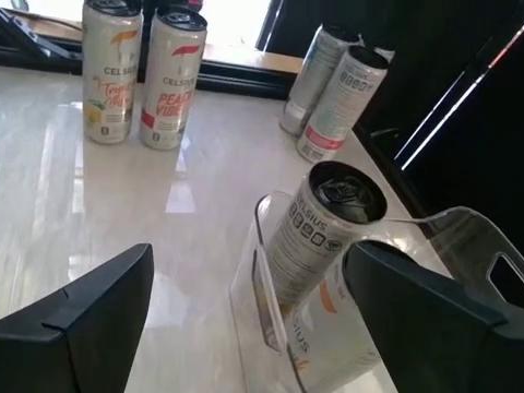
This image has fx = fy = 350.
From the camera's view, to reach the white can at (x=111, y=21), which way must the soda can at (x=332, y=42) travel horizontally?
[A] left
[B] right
[A] left
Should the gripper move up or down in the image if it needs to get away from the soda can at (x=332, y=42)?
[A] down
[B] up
[A] down
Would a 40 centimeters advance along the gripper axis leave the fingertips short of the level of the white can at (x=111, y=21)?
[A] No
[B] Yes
[A] No
